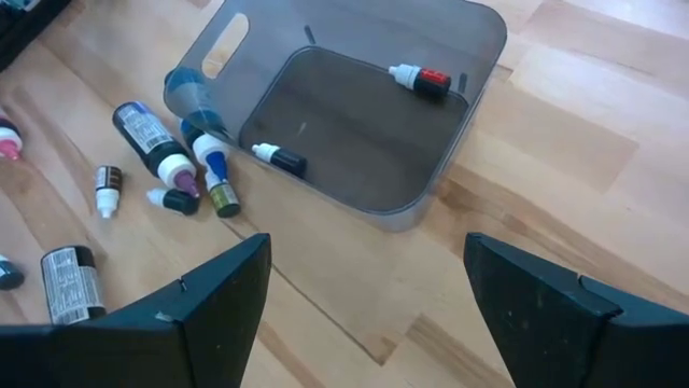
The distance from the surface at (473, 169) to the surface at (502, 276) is 7.0 inches.
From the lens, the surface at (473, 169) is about 10.0 inches away.
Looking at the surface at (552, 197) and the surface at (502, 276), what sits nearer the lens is the surface at (502, 276).
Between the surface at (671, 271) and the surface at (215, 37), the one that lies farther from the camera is the surface at (215, 37).
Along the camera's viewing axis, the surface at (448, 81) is 10.2 inches out.
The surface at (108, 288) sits 11.7 inches from the camera.
